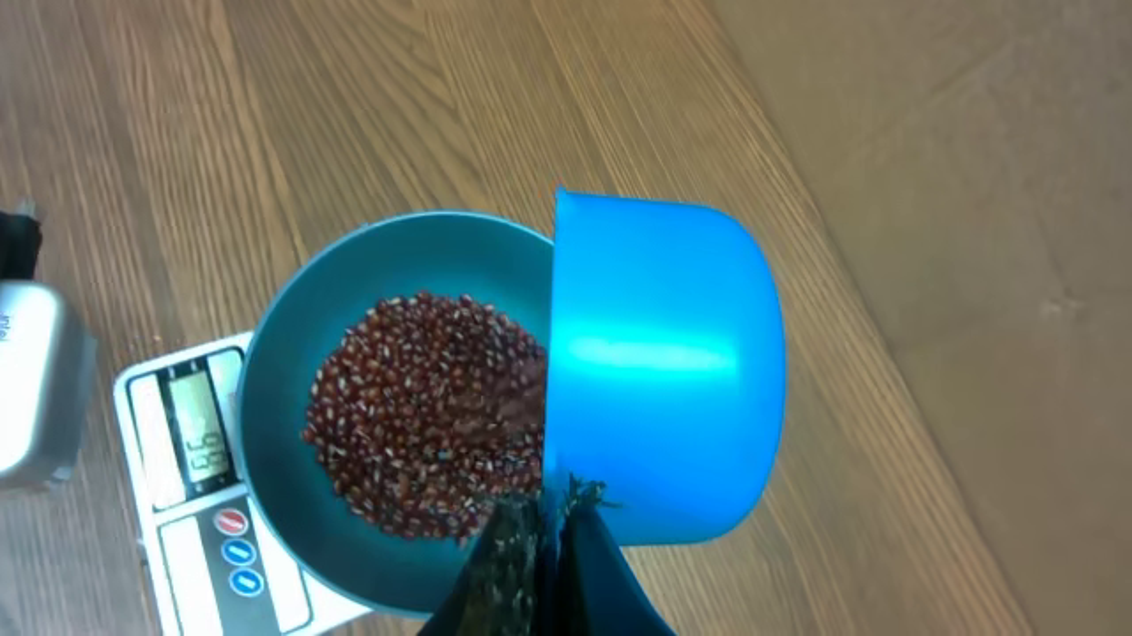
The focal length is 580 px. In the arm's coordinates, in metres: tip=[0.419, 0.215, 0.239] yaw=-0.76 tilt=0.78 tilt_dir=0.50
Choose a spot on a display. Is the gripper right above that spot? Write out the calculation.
Display: pixel (190, 389)
Where the gripper would land: (441, 506)
Error right in the picture ~ -0.125 m
Error up in the picture ~ 0.053 m
Picture right, in the arm's axes = (cos(yaw), sin(yaw)) = (cos(-0.76), sin(-0.76)) = (0.725, -0.689)
Picture up, in the arm's axes = (-sin(yaw), cos(yaw)) = (0.689, 0.725)
Move = error right * picture right + error up * picture up = -0.125 * (0.725, -0.689) + 0.053 * (0.689, 0.725) = (-0.054, 0.125) m
Target = tip + move = (0.419, 0.215) + (-0.054, 0.125) = (0.365, 0.340) m
Distance to move = sqrt((-0.054)**2 + 0.125**2) = 0.136 m
Lined up (within 0.02 m)? 0.136 >= 0.02, so no
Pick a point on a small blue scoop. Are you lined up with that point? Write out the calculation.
Small blue scoop: pixel (665, 394)
Where the gripper would land: (441, 506)
Error right in the picture ~ 0.015 m
Error up in the picture ~ 0.021 m
Picture right, in the arm's axes = (cos(yaw), sin(yaw)) = (cos(-0.76), sin(-0.76)) = (0.725, -0.689)
Picture up, in the arm's axes = (-sin(yaw), cos(yaw)) = (0.689, 0.725)
Move = error right * picture right + error up * picture up = 0.015 * (0.725, -0.689) + 0.021 * (0.689, 0.725) = (0.025, 0.005) m
Target = tip + move = (0.419, 0.215) + (0.025, 0.005) = (0.444, 0.220) m
Distance to move = sqrt(0.025**2 + 0.005**2) = 0.025 m
Lined up (within 0.02 m)? 0.025 >= 0.02, so no
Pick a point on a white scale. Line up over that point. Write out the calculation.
White scale: pixel (234, 589)
Where the gripper would land: (441, 506)
Error right in the picture ~ -0.090 m
Error up in the picture ~ -0.039 m
Picture right, in the arm's axes = (cos(yaw), sin(yaw)) = (cos(-0.76), sin(-0.76)) = (0.725, -0.689)
Picture up, in the arm's axes = (-sin(yaw), cos(yaw)) = (0.689, 0.725)
Move = error right * picture right + error up * picture up = -0.090 * (0.725, -0.689) + (-0.039) * (0.689, 0.725) = (-0.092, 0.034) m
Target = tip + move = (0.419, 0.215) + (-0.092, 0.034) = (0.327, 0.249) m
Distance to move = sqrt((-0.092)**2 + 0.034**2) = 0.098 m
Already lined up (within 0.02 m)? 0.098 >= 0.02, so no
